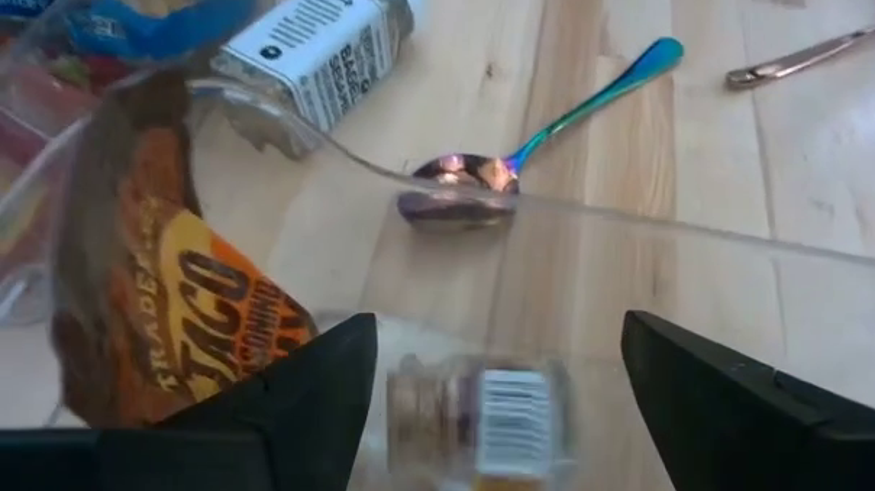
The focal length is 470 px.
Q: From the wrist camera's view, which side of the blue packet at (112, 31) faces away from the gripper: right or left?
(a) right (b) left
A: b
Q: From the camera's view, if a tape measure were pulled out from the blue packet at (112, 31) to reach the gripper, which way would it extend, right or left?
(a) right (b) left
A: a
